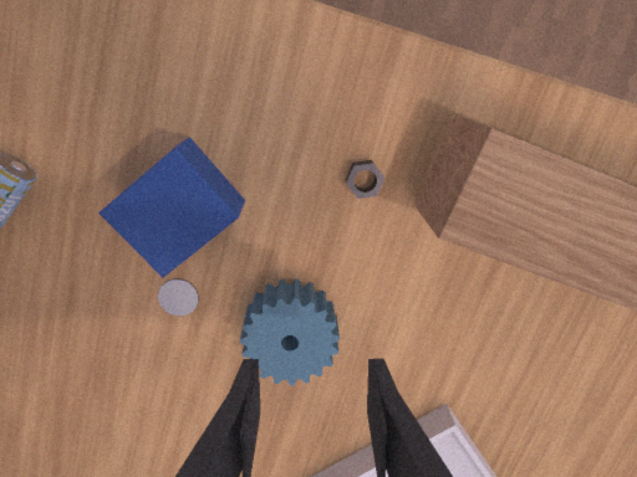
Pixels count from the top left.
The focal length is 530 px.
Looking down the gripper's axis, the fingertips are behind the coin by 9.0 cm.
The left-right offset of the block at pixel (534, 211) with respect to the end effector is 8.8 cm to the right.
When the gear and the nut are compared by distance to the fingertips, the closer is the gear.
